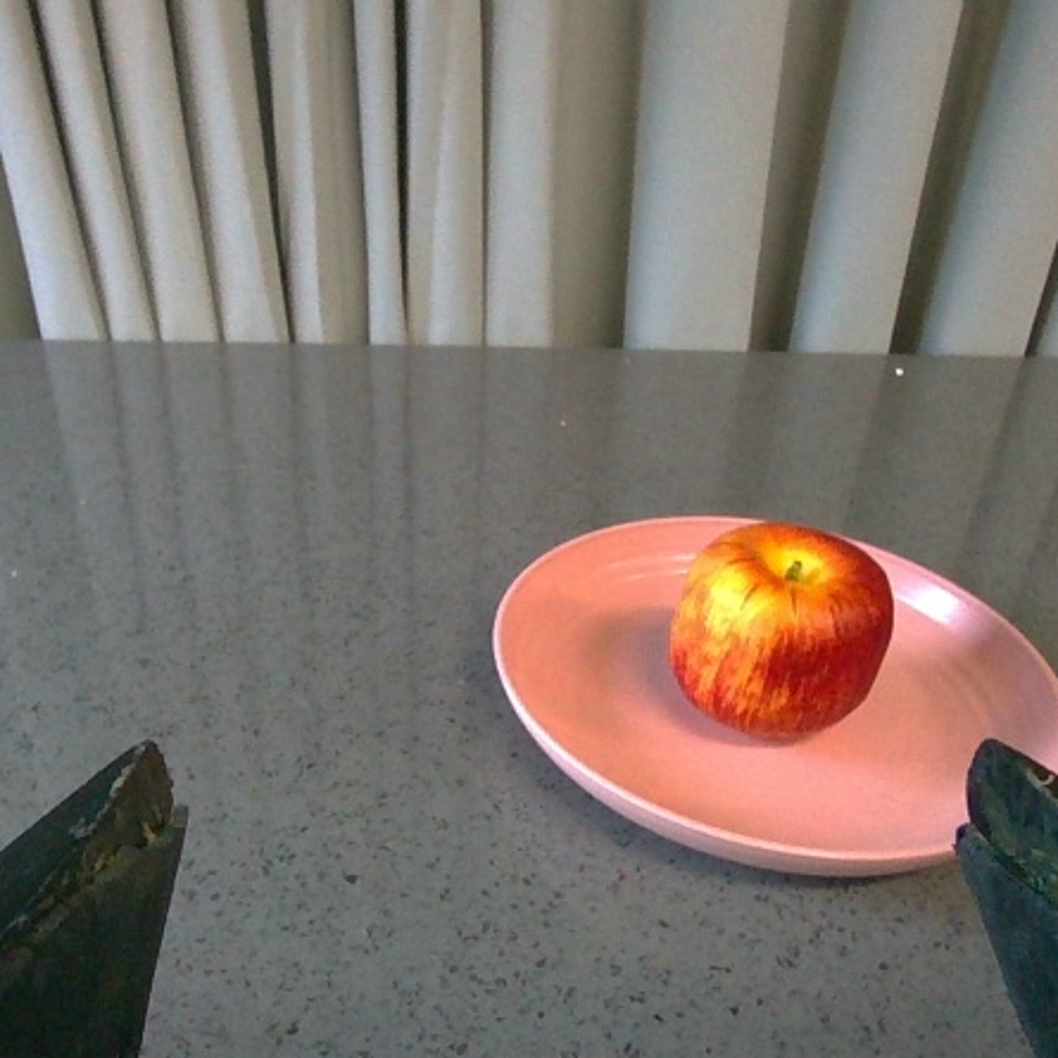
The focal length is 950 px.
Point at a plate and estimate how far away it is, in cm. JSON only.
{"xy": [612, 721], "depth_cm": 33.8}
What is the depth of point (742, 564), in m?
0.306
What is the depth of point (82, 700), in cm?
35.2
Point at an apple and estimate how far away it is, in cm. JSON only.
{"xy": [781, 628], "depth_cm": 29.2}
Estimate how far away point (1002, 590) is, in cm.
43.4
